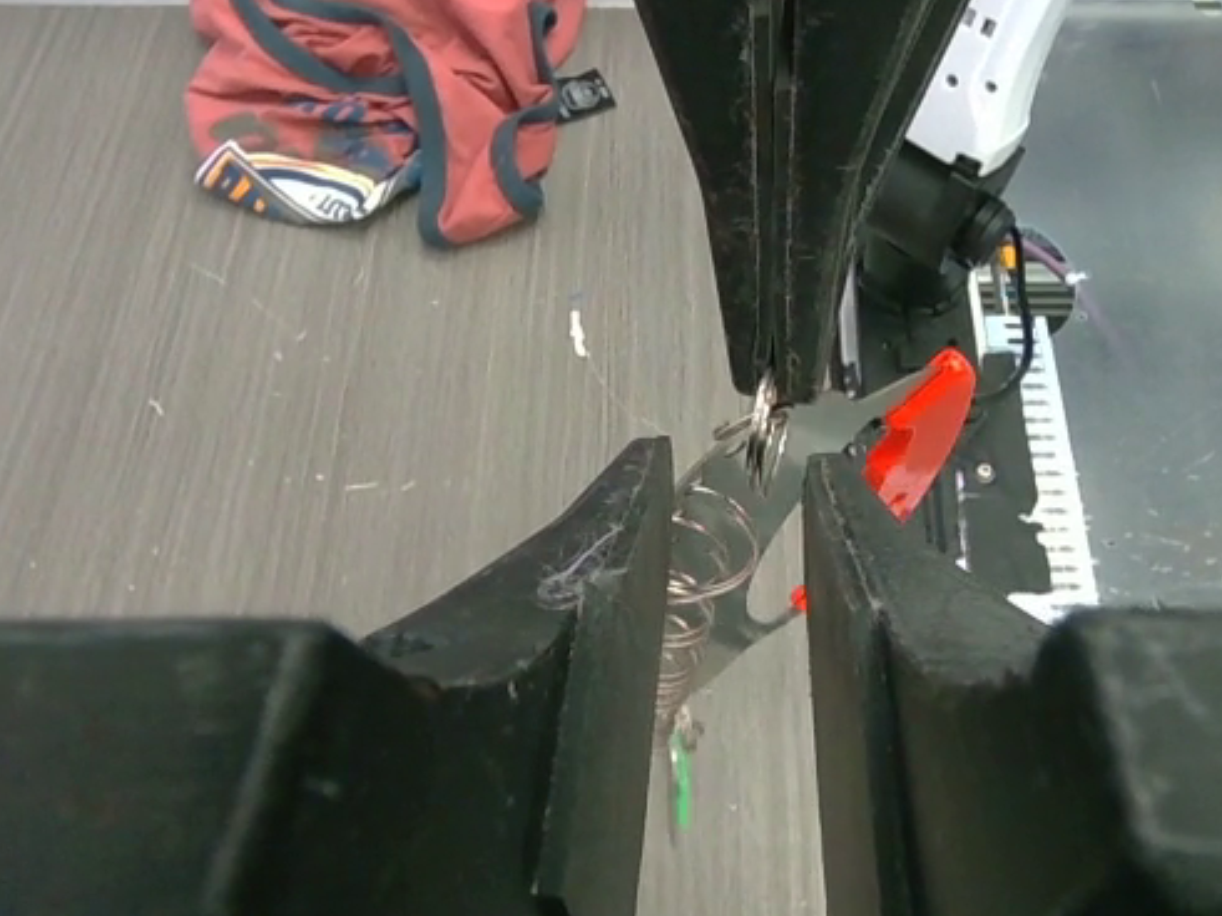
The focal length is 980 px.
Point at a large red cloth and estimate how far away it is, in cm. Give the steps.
Pixel: (367, 73)
Edge pixels: (191, 77), (559, 102)
Size in pixels = sqrt((559 - 191)**2 + (102 - 77)**2) = 369 px
Physical size ~ 23.8 cm
Distance from the camera = focal length * physical size / size in pixels = 980 * 23.8 / 369 = 63.2 cm
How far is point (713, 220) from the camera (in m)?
0.131
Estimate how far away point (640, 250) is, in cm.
62.2
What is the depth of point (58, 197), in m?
0.633
